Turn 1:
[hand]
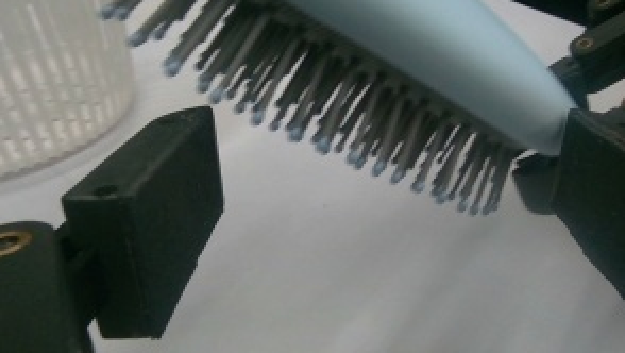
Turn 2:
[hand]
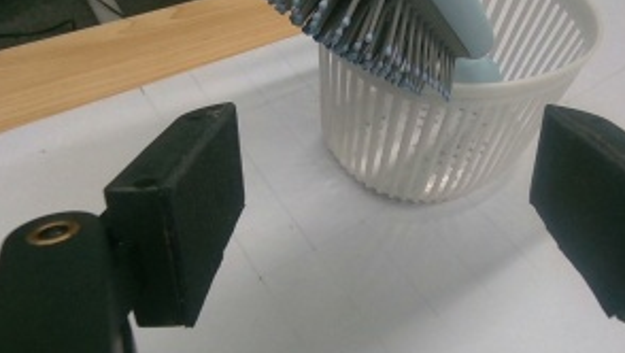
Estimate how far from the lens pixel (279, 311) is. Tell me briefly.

About 0.216 m.

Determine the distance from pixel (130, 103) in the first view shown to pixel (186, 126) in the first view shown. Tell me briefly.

Somewhere around 0.201 m.

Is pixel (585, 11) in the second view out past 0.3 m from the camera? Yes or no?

no

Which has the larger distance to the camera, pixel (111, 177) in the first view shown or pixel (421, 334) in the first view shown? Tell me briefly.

I'd go with pixel (421, 334) in the first view shown.

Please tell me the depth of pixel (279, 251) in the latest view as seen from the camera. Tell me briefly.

About 0.234 m.

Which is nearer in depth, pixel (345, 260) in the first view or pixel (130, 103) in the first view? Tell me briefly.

The nearer one is pixel (345, 260) in the first view.

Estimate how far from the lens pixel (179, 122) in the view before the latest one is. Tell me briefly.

0.098 m.

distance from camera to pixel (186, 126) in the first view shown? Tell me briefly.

0.095 m.

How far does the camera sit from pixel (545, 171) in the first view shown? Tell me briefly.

I'd estimate 0.126 m.

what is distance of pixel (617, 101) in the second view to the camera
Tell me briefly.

Roughly 0.310 m from the viewpoint.

